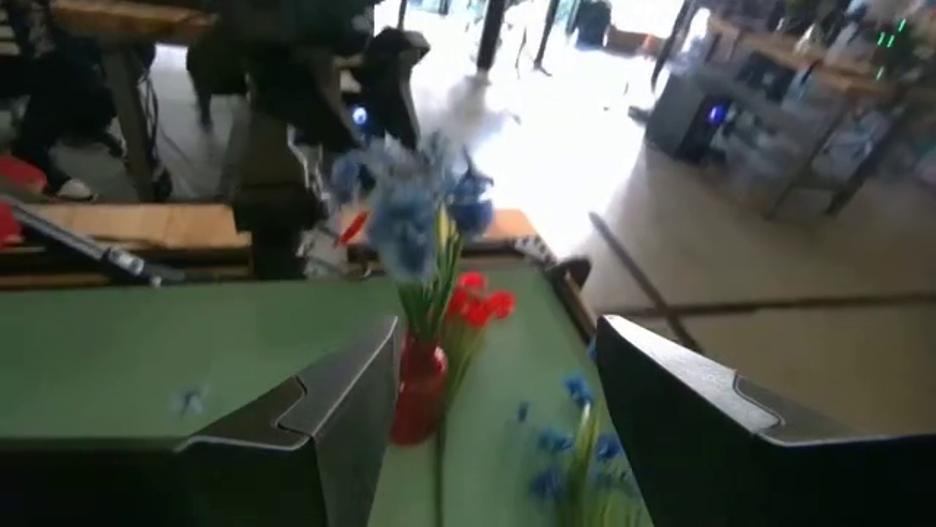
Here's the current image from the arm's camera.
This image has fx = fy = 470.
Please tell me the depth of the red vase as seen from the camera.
0.401 metres
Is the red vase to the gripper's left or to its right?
left
